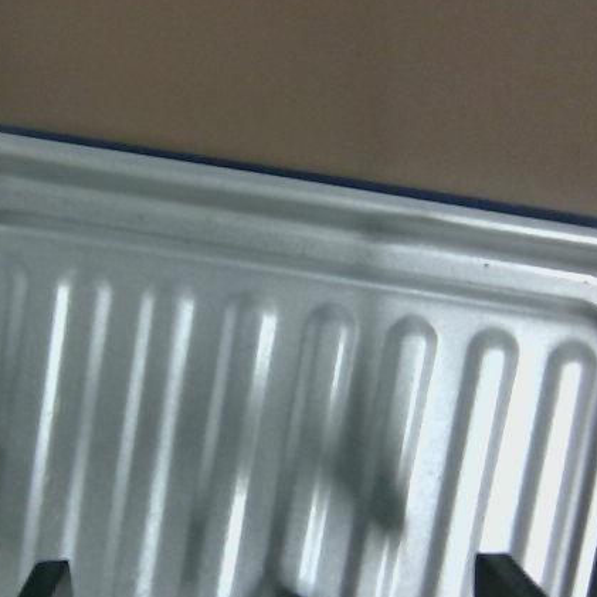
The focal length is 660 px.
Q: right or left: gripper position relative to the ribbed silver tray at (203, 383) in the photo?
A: Right
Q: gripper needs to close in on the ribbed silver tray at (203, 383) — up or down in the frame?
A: Up
